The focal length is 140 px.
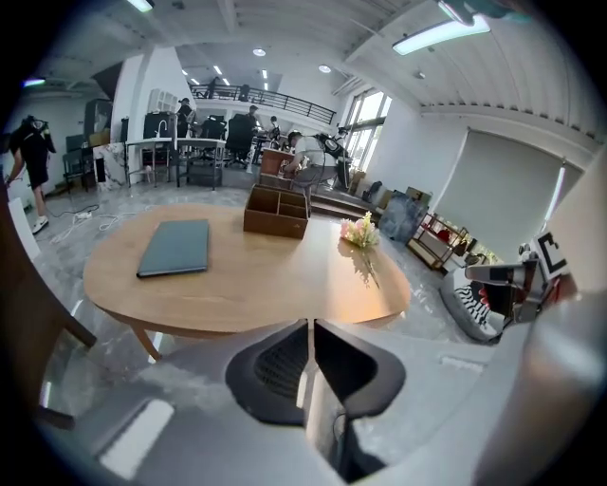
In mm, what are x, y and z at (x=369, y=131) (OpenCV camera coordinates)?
(1924, -3557, 3509)

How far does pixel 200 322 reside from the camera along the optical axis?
172 mm

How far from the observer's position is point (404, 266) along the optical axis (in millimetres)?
1546

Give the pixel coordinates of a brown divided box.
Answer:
(276, 211)

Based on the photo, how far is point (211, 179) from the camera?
6.636 feet

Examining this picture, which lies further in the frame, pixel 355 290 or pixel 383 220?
pixel 383 220

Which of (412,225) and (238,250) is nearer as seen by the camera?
(238,250)

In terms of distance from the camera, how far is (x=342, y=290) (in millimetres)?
319

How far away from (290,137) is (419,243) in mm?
2530

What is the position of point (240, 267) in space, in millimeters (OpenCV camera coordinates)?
(-145, 45, 292)

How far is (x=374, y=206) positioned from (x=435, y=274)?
1.987 m

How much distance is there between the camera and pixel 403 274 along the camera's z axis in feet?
1.495

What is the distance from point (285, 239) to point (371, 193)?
336.7 cm

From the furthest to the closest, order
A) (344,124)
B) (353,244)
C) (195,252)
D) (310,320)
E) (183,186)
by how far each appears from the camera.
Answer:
(344,124) > (183,186) > (353,244) > (195,252) > (310,320)

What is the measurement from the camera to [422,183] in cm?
211.6

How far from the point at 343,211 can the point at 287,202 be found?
211.9cm

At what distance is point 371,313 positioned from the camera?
0.280m

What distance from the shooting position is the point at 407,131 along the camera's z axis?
7.423 ft
